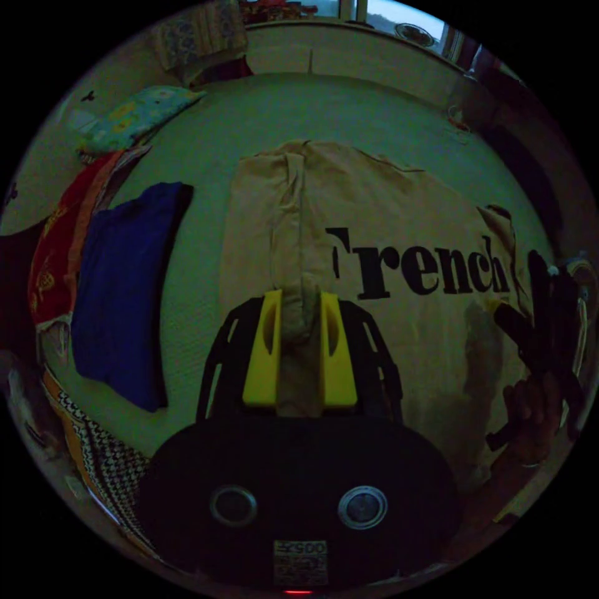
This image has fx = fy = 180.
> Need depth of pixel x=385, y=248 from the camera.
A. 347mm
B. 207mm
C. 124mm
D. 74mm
B.
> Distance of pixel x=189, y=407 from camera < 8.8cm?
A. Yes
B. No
B.
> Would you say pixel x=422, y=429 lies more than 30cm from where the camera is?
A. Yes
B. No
B.
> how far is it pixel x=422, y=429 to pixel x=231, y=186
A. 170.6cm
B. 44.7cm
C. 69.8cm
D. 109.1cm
B.
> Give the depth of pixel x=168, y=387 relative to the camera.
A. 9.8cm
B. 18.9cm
B.
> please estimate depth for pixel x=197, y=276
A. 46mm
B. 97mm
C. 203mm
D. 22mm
C.
